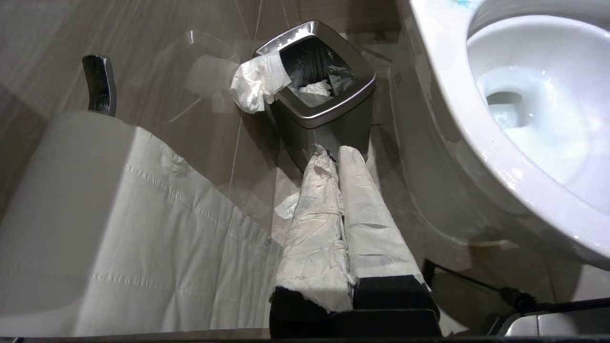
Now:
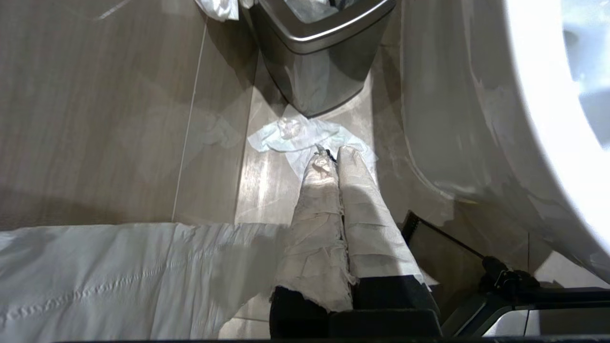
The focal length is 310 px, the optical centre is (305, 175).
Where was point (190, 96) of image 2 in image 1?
[232, 165]
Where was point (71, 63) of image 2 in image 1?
[170, 132]
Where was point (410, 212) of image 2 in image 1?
[425, 259]
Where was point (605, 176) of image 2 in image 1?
[526, 167]
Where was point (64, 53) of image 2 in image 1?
[167, 125]
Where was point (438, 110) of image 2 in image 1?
[428, 163]
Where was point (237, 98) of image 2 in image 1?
[264, 177]
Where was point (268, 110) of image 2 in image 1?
[290, 184]
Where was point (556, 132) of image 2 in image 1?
[484, 143]
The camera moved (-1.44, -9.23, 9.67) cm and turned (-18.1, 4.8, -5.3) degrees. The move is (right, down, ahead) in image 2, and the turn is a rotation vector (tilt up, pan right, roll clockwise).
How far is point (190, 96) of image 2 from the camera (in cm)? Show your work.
In image 1: (232, 165)
Lens distortion: small
With the camera's turn undone = (232, 165) rotated by (18.1, -4.8, 5.3) degrees = (204, 52)
Shift in y = 52 - 96 = -44 px
Pixels from centre = 52 - 175 = -123 px
Depth = (focal length × move down - pixels from centre × move ahead) / shift = (310 × (-9.23) - (-123) × 9.67) / (-44) = (-2861.3 - (-1189.41)) / (-44) = -1671.89 / (-44) = 38.0 cm
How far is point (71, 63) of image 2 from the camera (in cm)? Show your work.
In image 1: (170, 132)
Lens distortion: small
With the camera's turn undone = (170, 132) rotated by (18.1, -4.8, 5.3) degrees = (131, 3)
Shift in x = 131 - 71 = 60 px
Pixels from centre = 131 - 305 = -174 px
Depth = (focal length × move right - pixels from centre × move ahead) / shift = (310 × (-1.44) - (-174) × 9.67) / 60 = (-446.4 - (-1682.58)) / 60 = 1236.18 / 60 = 20.6 cm
